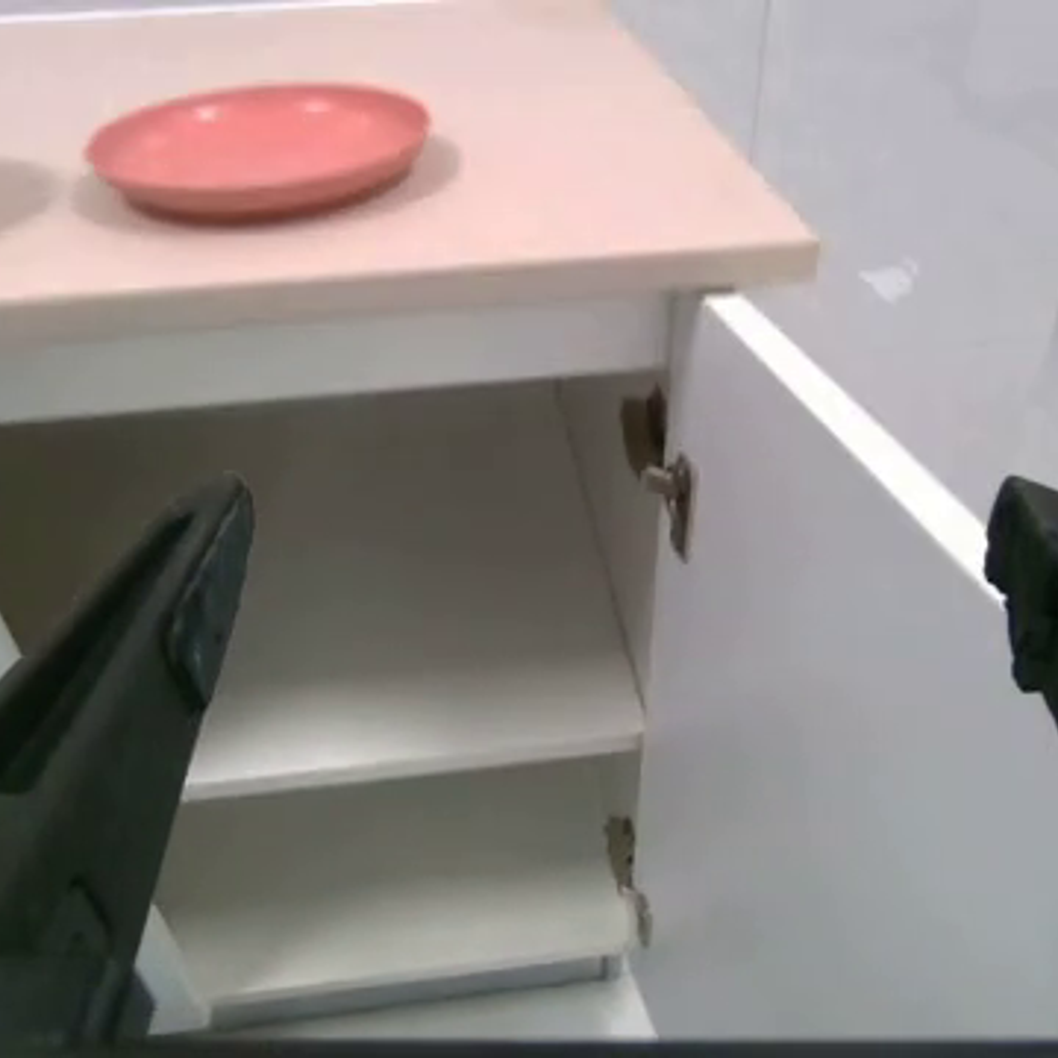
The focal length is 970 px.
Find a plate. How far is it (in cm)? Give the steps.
Location: (265, 151)
Opposite edges: (90, 163), (424, 142)
Apparent size = √((424 − 90)² + (163 − 142)²) = 335 px
Real size ≈ 16.1 cm
Depth = focal length × real size / apparent size = 970 × 16.1 / 335 = 46.6 cm
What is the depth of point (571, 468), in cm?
85.1
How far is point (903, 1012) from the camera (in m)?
0.348
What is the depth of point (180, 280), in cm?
38.1
